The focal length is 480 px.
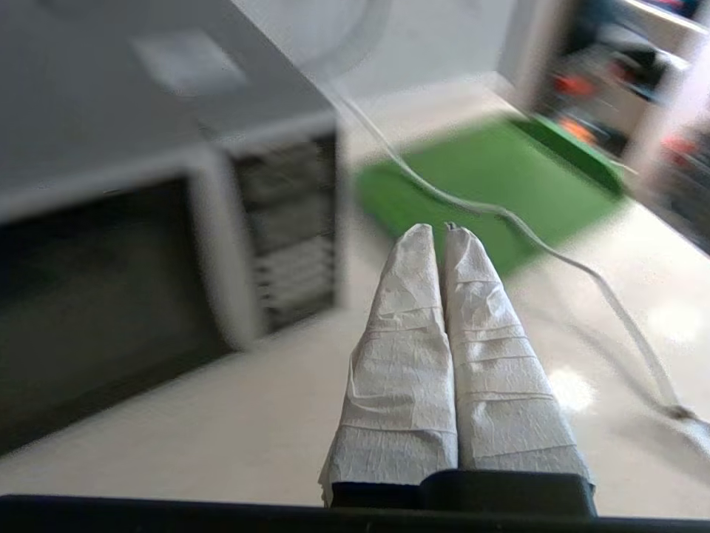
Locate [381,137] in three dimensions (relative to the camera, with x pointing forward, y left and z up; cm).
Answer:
(79.5, -4.6, 21.6)

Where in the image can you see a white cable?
(565,259)

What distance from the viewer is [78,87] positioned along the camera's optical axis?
34.0 centimetres

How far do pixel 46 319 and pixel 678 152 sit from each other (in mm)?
1256

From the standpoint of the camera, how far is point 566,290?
621 mm

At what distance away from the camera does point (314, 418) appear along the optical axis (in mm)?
491

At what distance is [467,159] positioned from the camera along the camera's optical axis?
2.527ft

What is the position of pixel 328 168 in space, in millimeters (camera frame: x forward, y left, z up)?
(392, 22, 80)

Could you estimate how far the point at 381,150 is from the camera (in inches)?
30.57

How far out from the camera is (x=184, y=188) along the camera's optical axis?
0.34 metres

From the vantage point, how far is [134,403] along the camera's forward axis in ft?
1.63

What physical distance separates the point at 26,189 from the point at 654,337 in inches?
25.68

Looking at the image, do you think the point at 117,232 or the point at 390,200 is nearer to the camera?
the point at 117,232

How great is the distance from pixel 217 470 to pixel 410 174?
1.612 feet

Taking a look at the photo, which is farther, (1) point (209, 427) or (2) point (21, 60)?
(1) point (209, 427)

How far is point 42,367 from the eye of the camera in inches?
15.31

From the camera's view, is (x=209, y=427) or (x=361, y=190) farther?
(x=361, y=190)

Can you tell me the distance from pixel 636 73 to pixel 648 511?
4.442 ft
